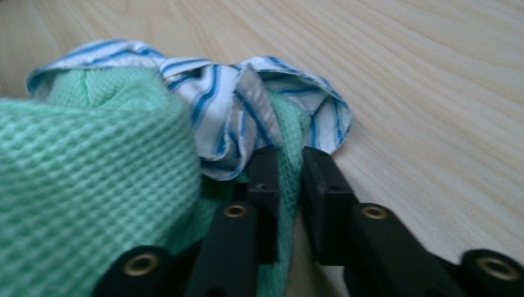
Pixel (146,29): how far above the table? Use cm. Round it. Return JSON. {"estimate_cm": 0}
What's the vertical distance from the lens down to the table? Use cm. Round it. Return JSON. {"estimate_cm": 11}
